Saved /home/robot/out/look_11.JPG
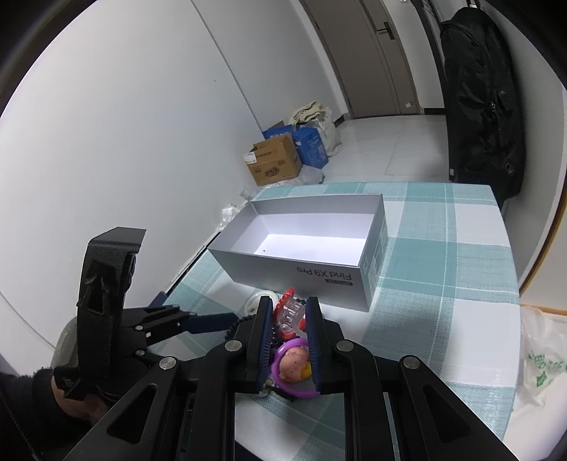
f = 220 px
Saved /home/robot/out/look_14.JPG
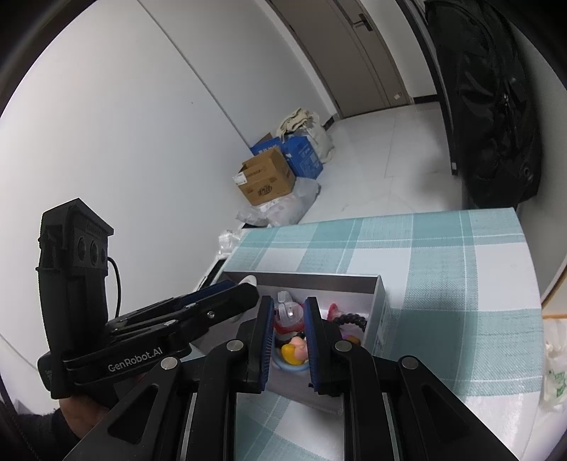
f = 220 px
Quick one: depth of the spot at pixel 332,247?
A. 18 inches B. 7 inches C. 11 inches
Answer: C.
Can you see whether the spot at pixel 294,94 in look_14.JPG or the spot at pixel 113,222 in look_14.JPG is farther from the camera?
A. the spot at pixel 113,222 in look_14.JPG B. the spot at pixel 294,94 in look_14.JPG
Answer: B.
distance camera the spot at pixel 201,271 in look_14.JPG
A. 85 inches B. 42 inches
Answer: B.
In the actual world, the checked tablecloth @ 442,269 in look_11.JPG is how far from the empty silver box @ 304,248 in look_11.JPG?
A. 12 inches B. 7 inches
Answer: B.
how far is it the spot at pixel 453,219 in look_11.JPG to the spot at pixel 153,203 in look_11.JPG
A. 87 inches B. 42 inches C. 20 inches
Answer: B.
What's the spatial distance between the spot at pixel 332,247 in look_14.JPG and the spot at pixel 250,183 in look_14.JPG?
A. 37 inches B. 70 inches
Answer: A.
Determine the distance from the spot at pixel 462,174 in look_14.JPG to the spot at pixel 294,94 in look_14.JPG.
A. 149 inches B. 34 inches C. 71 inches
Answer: C.
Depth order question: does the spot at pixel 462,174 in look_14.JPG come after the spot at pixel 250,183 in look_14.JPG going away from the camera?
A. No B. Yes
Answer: A.
